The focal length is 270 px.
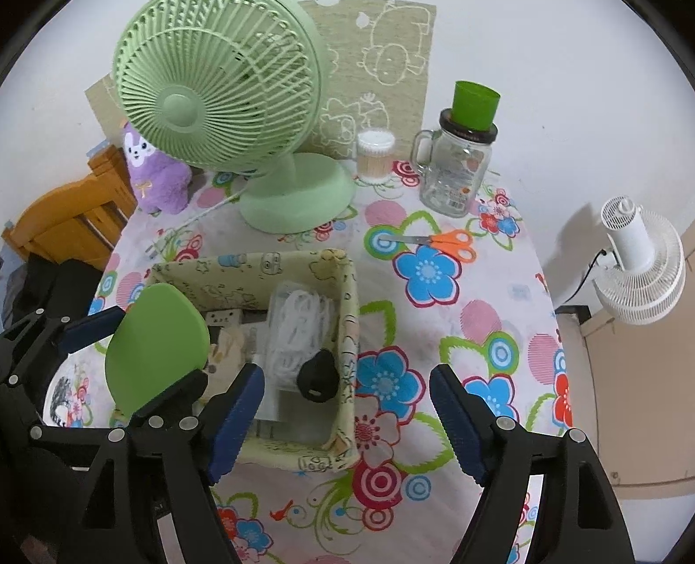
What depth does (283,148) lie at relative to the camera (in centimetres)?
22.8

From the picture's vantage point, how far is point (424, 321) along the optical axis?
28.0 cm

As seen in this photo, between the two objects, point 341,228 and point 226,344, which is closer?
point 226,344

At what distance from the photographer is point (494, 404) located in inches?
8.99

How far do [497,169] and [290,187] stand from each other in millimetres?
383

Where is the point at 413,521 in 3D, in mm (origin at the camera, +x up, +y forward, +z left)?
(-223, 173, -63)

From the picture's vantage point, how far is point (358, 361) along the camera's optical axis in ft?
0.857

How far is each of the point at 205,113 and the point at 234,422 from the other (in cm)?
20.9

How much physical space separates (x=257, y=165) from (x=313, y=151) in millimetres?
208

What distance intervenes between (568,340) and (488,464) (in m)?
1.380

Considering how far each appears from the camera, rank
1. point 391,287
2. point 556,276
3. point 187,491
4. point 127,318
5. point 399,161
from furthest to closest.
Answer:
point 556,276, point 399,161, point 391,287, point 127,318, point 187,491

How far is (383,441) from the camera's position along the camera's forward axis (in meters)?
0.219

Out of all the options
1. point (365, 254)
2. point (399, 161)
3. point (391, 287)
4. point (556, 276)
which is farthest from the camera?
point (556, 276)

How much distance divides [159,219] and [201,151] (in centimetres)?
27.7

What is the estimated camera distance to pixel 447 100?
0.332 m

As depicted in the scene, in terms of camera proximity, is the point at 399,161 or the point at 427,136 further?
the point at 399,161

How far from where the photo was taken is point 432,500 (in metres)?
0.183

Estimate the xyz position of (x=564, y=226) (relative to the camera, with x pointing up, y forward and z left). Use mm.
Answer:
(156, 529, -562)

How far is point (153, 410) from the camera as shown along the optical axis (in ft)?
0.279

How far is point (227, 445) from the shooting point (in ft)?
0.227

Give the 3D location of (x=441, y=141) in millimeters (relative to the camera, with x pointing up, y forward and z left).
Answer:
(168, 278, -111)

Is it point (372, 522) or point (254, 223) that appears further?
point (254, 223)

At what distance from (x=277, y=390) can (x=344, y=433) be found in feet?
0.261
